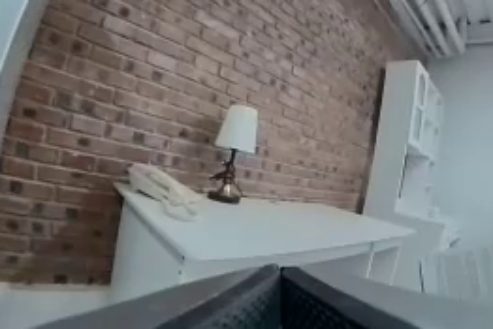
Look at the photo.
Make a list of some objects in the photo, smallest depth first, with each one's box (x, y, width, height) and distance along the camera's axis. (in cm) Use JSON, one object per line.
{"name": "white table lamp", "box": [209, 105, 49, 100], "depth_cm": 105.6}
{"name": "white tall cabinet", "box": [363, 60, 96, 230], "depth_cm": 157.7}

